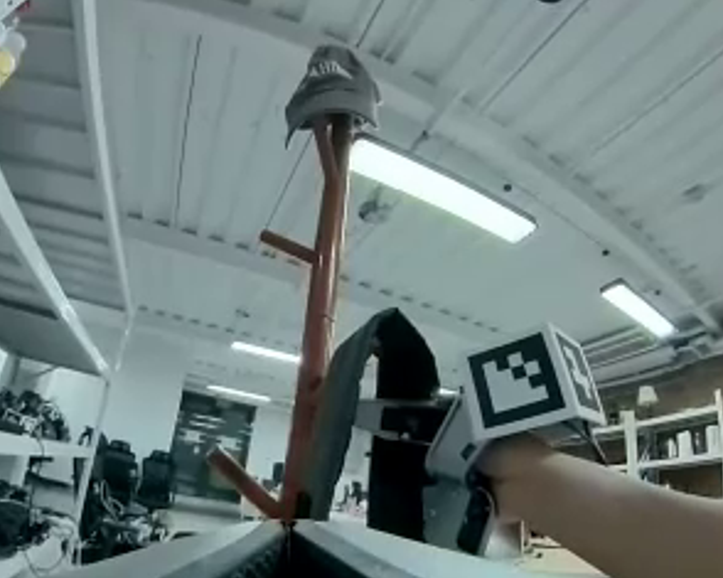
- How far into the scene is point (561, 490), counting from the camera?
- 0.20 m
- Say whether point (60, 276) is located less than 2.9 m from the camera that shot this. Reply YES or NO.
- YES
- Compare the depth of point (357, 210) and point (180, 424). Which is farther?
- point (180, 424)
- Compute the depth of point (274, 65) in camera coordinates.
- 1.76 m
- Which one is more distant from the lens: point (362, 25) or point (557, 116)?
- point (557, 116)
